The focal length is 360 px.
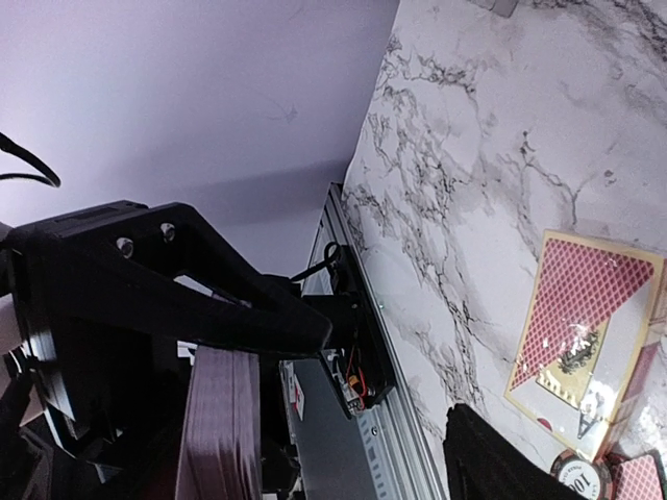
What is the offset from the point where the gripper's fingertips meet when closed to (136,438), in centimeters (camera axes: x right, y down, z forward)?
(-7.8, 2.6, 2.4)

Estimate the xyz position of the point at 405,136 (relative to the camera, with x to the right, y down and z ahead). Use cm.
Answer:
(7.7, -10.4, 32.3)

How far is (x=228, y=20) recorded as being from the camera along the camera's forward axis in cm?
35.3

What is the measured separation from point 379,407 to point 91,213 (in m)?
0.330

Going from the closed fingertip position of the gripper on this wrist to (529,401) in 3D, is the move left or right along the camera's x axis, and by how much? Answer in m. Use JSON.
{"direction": "right", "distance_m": 0.099}

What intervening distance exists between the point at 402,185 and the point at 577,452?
0.264 metres

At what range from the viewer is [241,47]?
381mm

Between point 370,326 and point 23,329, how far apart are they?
31.8 centimetres

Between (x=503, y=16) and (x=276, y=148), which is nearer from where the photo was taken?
(x=503, y=16)

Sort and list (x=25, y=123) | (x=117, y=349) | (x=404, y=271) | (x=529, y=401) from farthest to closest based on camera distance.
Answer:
1. (x=25, y=123)
2. (x=404, y=271)
3. (x=529, y=401)
4. (x=117, y=349)

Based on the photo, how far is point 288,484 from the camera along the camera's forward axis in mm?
112

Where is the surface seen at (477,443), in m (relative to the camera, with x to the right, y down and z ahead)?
(0.036, 0.047, 0.071)

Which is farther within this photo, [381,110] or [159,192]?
[159,192]

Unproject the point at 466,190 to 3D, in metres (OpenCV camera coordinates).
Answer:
(0.099, -0.040, 0.237)

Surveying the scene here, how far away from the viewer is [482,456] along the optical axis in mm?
69

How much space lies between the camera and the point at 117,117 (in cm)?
40.8

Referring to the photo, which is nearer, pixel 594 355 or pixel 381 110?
pixel 594 355

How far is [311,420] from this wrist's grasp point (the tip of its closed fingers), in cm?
55.7

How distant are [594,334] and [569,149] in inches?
3.71

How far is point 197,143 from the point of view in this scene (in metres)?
0.467

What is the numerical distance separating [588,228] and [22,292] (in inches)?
9.09

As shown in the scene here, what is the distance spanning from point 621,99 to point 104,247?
8.28 inches

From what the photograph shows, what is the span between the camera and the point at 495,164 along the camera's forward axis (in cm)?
20.8

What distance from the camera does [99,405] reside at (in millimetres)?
107

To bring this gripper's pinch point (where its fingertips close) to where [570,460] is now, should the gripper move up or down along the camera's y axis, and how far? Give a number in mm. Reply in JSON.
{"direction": "down", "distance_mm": 50}

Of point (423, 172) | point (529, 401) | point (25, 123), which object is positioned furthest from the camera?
point (25, 123)

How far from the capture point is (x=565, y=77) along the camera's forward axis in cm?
14.8
